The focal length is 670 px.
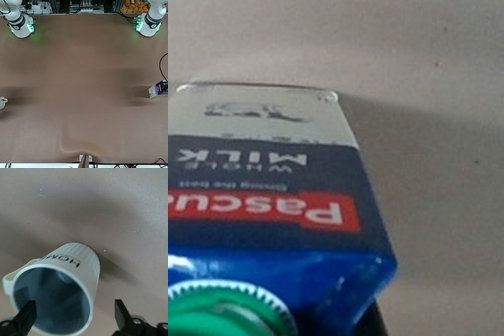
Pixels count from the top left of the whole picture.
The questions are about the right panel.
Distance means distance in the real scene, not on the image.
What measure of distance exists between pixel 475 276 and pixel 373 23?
0.441 ft

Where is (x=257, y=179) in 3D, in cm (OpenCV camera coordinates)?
(-1.9, 0.3, 16.4)

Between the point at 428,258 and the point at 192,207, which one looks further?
the point at 428,258

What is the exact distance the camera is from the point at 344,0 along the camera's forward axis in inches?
11.74

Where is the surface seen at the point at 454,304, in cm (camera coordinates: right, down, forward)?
(5.7, 6.6, 34.9)

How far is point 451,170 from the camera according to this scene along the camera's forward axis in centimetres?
32.7

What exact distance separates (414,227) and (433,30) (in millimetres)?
95

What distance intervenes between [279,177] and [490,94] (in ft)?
0.577

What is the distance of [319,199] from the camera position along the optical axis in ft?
0.512

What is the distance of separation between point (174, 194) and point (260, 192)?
2.0cm

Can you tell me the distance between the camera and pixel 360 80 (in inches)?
12.21

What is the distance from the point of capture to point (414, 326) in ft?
1.153

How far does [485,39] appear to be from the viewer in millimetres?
309

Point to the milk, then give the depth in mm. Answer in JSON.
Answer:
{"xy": [232, 207], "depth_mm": 146}

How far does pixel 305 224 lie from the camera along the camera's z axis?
5.57 inches

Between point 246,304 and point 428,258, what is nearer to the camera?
point 246,304

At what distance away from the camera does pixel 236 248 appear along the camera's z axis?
127 mm
